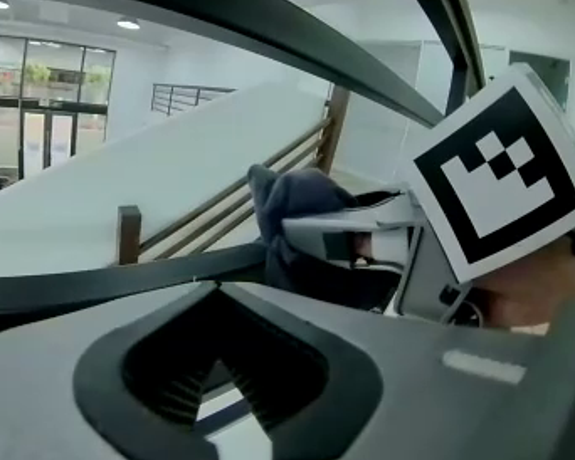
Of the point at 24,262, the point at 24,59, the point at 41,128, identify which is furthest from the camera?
the point at 41,128

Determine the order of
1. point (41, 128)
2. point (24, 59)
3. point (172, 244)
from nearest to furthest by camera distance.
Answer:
1. point (172, 244)
2. point (24, 59)
3. point (41, 128)

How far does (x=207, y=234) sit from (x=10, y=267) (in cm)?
147.6

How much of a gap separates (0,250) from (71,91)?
6440 millimetres

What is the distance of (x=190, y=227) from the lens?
1900mm

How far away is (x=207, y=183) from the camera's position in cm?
183.1

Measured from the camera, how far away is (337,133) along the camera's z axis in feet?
8.347

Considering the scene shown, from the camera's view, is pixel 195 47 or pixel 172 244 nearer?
pixel 172 244

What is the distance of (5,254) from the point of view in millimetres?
1020

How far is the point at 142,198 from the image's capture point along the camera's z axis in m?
1.522

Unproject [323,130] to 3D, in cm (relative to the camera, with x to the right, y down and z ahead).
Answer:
(39.5, -98.0, 248.0)

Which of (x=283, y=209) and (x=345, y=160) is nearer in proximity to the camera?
(x=283, y=209)

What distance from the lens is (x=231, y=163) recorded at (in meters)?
1.899

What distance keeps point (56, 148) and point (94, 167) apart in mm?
6541

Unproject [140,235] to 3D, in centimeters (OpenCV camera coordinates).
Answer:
(-102.6, 8.5, 163.8)

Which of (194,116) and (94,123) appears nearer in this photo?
(194,116)

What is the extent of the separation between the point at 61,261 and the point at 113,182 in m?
0.679

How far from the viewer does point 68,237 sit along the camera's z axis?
4.190 feet

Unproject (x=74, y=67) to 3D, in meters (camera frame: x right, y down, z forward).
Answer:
(-5.457, -4.064, 4.180)

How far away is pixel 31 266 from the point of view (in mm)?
1172

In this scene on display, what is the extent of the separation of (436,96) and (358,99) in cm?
133.1

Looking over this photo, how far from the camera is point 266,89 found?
1831 millimetres

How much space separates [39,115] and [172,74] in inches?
154.91
